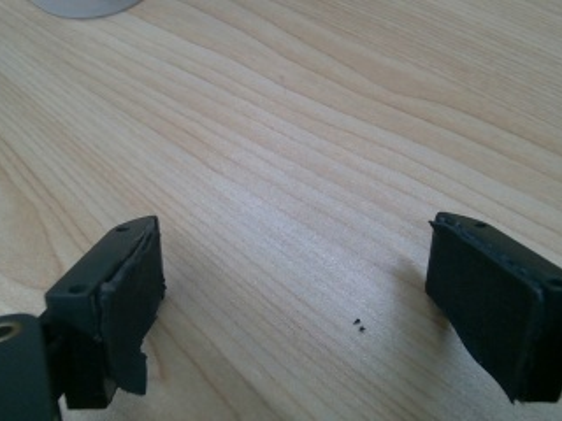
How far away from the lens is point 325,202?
4.71 inches

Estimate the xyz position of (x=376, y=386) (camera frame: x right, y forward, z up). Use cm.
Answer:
(2.3, 9.3, -4.3)

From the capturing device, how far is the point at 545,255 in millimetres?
113

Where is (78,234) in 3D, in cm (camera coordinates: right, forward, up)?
(-5.9, 10.8, -0.7)

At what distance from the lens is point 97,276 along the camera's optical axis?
64 mm

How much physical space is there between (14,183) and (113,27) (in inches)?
3.24

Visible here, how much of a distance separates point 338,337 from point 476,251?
0.041 m

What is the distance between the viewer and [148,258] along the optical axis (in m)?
0.079

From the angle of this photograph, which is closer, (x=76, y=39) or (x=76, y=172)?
(x=76, y=172)

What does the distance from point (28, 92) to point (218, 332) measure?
0.115 metres

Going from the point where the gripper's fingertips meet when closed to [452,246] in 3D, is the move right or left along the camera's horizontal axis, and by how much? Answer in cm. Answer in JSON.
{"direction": "right", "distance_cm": 3.3}

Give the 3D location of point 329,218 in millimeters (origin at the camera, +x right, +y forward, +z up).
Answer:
(14, 116, -2)

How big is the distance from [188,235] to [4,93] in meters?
0.095

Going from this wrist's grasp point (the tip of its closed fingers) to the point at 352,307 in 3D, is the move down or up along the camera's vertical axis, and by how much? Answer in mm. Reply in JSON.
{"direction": "down", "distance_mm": 19}

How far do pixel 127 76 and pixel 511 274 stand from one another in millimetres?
139

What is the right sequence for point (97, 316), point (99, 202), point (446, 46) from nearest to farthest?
point (97, 316)
point (99, 202)
point (446, 46)

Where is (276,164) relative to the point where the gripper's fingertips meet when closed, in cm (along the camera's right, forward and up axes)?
(-0.5, 1.3, 2.2)

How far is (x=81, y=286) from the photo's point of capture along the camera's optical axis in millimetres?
61

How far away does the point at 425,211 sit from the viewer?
0.391 ft

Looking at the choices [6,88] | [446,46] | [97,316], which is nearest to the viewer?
[97,316]

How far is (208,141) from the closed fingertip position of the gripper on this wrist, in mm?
45

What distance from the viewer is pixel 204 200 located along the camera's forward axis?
0.380 ft

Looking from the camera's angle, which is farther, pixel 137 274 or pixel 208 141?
pixel 208 141

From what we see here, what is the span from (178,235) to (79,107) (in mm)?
65

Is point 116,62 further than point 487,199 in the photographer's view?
Yes

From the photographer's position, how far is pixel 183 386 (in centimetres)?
9.0

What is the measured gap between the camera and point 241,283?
104 mm
